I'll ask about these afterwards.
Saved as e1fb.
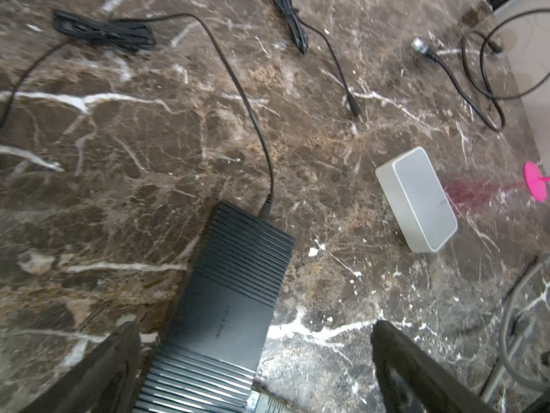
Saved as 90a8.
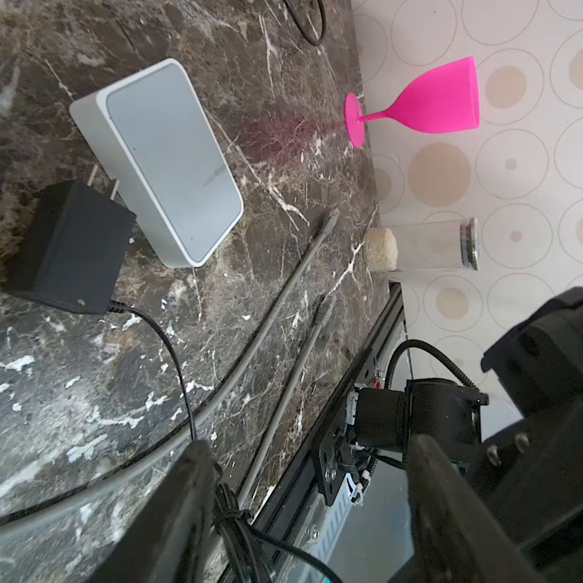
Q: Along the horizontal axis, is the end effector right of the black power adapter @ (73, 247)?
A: yes
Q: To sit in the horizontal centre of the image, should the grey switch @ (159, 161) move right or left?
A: right
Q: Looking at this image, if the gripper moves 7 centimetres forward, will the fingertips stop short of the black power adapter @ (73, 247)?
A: yes
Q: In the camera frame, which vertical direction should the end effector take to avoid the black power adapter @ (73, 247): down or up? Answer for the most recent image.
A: down
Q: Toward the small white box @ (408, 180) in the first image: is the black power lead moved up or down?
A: down
